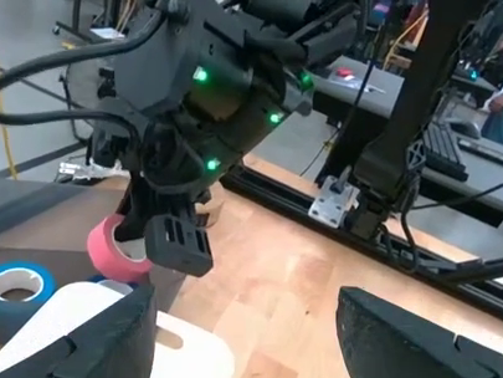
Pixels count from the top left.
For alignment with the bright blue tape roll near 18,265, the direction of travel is left.
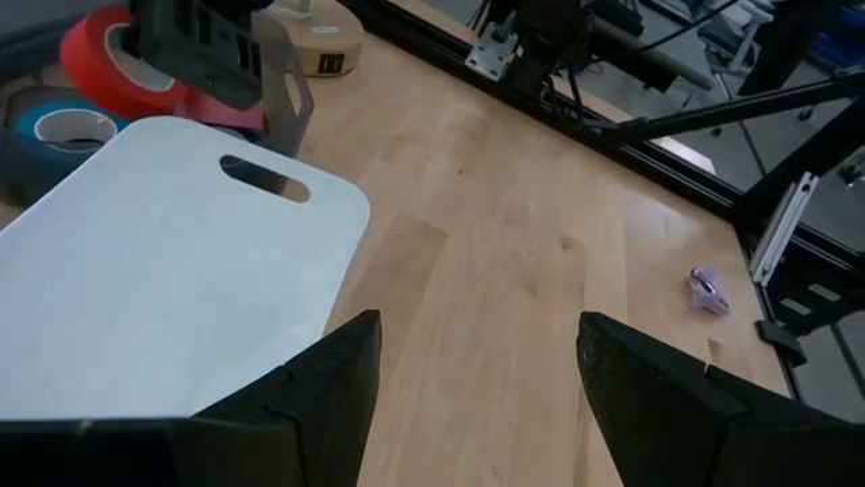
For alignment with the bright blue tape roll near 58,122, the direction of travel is left.
